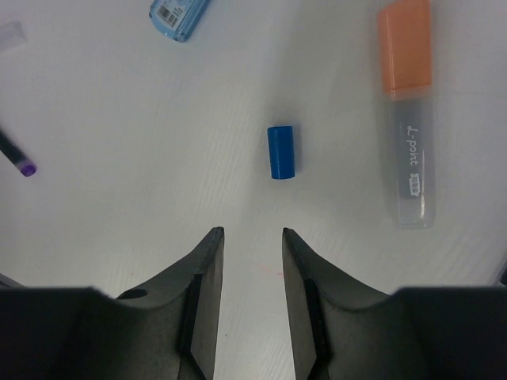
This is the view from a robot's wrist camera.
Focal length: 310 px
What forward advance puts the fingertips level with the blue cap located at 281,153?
5.6 centimetres.
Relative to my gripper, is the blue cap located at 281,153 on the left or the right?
Right.
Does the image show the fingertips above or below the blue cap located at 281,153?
Below.
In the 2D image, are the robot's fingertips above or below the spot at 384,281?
Above.
